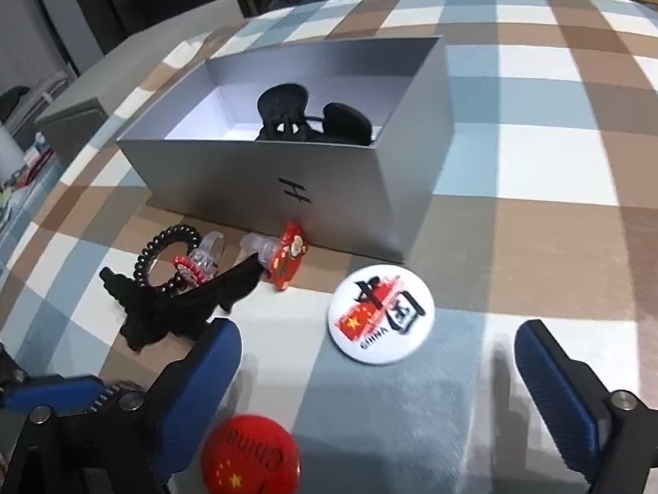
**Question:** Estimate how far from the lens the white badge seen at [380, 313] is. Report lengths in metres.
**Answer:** About 0.141 metres.

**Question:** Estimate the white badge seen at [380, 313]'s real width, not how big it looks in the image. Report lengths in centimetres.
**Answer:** About 4.4 centimetres.

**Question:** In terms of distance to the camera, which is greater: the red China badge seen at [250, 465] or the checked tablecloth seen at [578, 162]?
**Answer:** The checked tablecloth.

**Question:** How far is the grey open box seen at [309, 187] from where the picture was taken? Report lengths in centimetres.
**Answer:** About 14.4 centimetres.

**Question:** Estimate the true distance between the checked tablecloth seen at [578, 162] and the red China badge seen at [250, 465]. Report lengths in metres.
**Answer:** About 0.212 metres.

